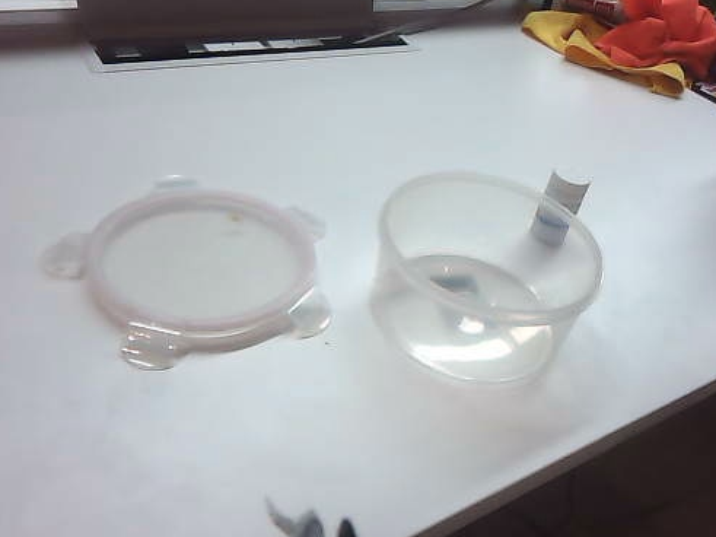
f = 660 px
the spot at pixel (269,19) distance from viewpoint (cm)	85
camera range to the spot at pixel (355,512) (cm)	36
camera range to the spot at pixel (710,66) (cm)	94
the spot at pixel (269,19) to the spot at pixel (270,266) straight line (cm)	47
